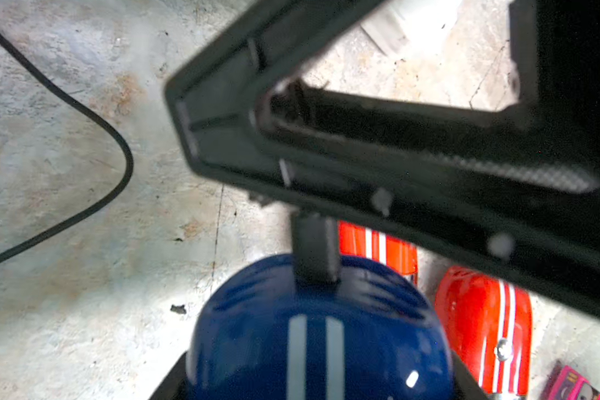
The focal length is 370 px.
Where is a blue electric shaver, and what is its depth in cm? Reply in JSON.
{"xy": [318, 377], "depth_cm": 6.5}
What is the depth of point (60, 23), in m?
0.151
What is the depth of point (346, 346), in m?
0.067
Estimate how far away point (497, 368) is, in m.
0.182
